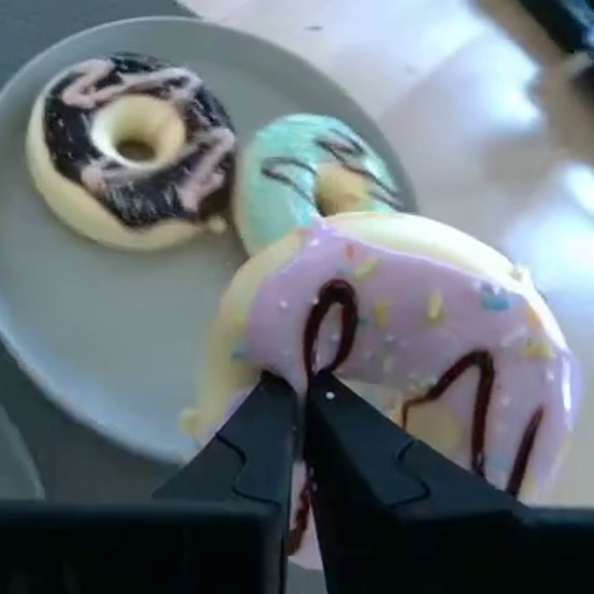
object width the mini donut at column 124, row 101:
8 cm
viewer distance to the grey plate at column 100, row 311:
21 cm
